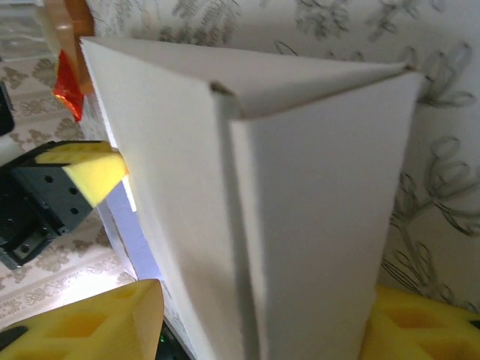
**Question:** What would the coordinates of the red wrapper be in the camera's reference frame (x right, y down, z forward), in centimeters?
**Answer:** -21.8, -10.8, 36.3

